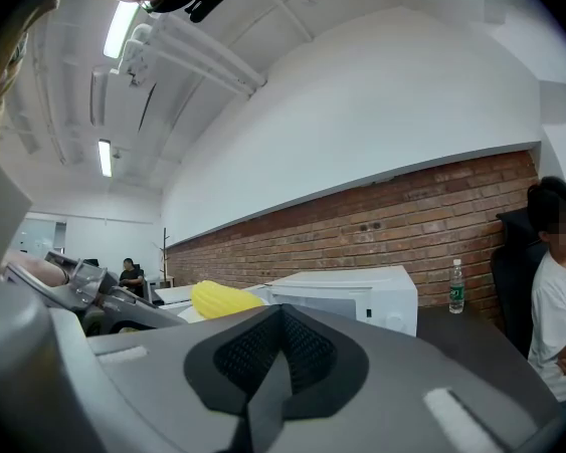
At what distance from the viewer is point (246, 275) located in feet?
4.362

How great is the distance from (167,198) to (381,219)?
13.932ft

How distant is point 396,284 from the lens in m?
0.283

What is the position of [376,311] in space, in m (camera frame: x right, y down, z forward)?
(0.210, 0.191, 0.280)

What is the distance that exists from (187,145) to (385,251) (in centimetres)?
324.9

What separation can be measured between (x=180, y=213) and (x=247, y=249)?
1804mm

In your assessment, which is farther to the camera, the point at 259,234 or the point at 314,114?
the point at 259,234

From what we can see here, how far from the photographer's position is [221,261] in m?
1.616

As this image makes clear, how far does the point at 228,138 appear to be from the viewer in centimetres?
149.9

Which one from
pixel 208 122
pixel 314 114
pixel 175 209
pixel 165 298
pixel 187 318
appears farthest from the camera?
pixel 175 209

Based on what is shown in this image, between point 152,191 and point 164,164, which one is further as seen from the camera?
point 152,191

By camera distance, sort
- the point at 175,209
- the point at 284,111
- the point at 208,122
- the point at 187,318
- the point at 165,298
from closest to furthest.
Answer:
the point at 187,318, the point at 284,111, the point at 165,298, the point at 208,122, the point at 175,209

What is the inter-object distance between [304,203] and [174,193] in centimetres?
301.7

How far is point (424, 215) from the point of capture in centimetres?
57.9

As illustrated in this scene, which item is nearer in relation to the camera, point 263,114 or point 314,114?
point 314,114

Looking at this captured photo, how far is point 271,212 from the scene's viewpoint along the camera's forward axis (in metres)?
1.125

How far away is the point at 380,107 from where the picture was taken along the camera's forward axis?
60.8 cm

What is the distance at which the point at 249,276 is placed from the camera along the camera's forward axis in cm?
130.3

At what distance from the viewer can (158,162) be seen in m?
2.604

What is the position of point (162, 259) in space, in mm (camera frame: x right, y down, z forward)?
(-3183, 853, 3343)

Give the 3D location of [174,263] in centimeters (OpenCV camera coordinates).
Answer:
(-244.6, 82.2, 294.4)

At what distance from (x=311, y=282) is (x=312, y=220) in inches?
22.20

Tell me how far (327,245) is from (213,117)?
2.393 metres
